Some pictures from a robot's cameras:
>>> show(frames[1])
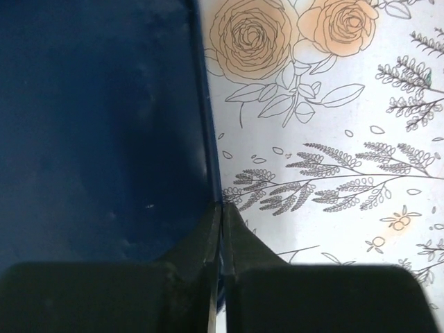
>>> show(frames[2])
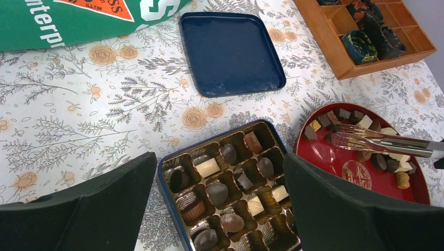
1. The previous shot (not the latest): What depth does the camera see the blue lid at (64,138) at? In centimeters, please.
15.3 cm
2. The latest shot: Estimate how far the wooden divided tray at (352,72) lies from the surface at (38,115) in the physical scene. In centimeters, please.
57.3 cm
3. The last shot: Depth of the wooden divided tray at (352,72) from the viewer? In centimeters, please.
48.6 cm
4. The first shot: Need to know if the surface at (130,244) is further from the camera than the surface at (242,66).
yes
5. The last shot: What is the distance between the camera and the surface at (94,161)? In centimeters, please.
30.5 cm
